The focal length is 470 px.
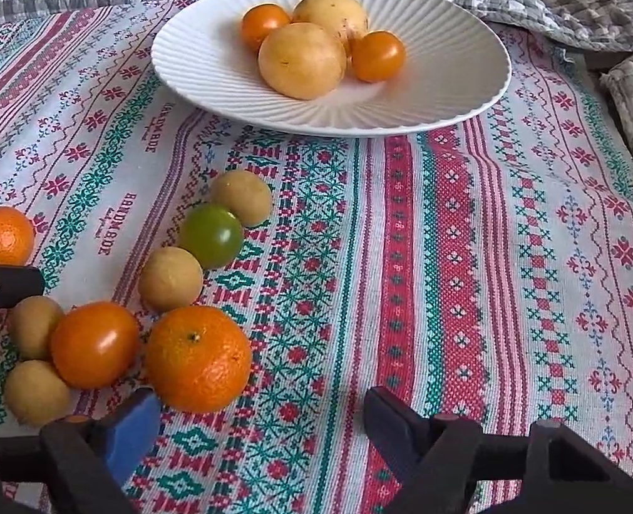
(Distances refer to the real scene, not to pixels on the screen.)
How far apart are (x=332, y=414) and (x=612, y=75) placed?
1.038 feet

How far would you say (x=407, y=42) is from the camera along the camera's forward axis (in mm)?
291

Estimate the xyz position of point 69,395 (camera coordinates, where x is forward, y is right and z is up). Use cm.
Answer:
(15.1, -9.2, -5.1)

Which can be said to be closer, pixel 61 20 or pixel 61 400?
pixel 61 400

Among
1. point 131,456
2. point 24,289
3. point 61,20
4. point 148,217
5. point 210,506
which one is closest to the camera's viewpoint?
point 131,456

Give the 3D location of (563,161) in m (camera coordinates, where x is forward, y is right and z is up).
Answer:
(0.251, 0.151, 0.059)

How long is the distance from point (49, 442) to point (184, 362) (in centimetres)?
7.1

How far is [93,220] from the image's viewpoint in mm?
215

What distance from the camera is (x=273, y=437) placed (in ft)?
0.510

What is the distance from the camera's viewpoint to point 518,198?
219 millimetres

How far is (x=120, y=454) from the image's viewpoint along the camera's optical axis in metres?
0.094

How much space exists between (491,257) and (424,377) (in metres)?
0.072

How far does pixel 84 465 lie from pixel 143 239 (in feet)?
0.506

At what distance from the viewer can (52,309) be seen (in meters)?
0.162

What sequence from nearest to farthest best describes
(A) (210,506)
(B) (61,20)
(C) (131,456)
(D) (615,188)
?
(C) (131,456)
(A) (210,506)
(D) (615,188)
(B) (61,20)

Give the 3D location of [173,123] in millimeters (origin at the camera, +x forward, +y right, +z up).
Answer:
(251, -80, 77)

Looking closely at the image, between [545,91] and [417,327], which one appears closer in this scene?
[417,327]

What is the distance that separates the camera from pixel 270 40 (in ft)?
0.806

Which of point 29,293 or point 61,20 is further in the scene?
point 61,20

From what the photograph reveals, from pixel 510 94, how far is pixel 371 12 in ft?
0.374

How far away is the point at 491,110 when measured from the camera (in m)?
0.276

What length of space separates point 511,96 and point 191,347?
0.869 ft

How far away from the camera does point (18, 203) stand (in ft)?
0.723
